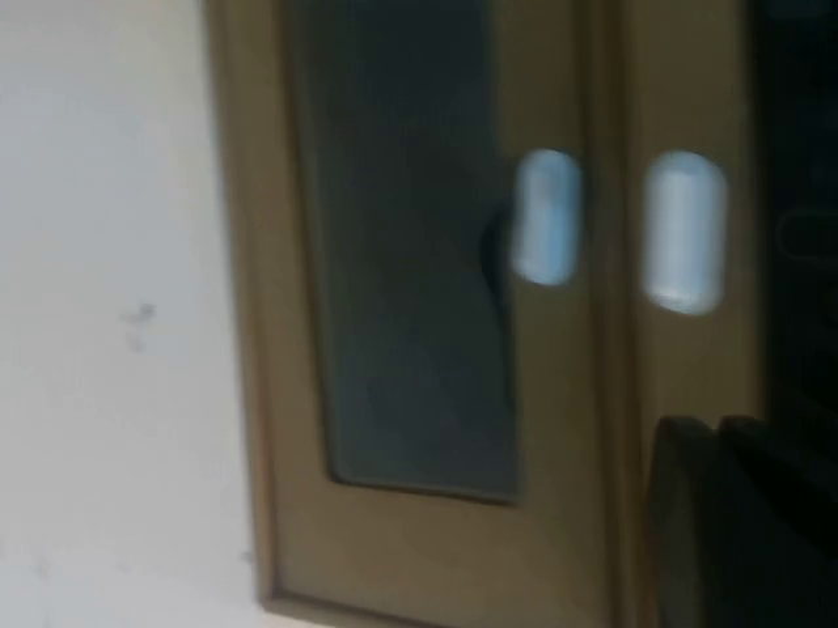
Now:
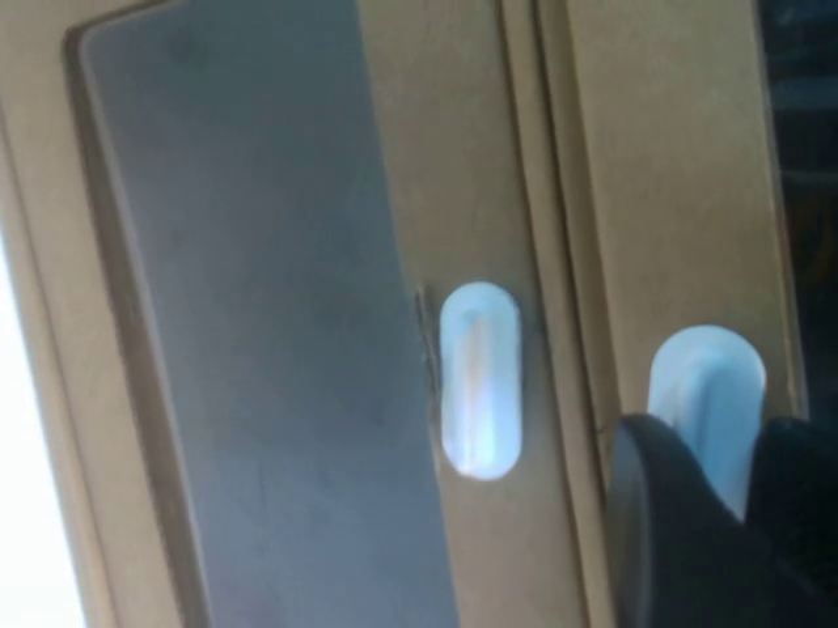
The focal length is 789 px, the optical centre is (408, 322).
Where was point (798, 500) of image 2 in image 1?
on the gripper
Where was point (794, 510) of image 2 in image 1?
on the gripper
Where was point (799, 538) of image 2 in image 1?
on the gripper
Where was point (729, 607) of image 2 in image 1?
on the gripper
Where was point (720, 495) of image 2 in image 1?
on the gripper
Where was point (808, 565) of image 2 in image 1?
on the gripper
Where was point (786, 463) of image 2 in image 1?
on the gripper
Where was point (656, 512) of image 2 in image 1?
on the gripper
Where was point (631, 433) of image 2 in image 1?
on the gripper
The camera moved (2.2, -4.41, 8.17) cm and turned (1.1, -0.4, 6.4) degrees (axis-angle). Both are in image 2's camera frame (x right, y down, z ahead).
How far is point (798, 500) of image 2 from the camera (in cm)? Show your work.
In image 1: it moves with the camera, so can't triangulate
Depth by eye ≈ 10.1 cm
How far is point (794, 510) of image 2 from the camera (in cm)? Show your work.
In image 1: it moves with the camera, so can't triangulate
Depth by eye ≈ 10.2 cm
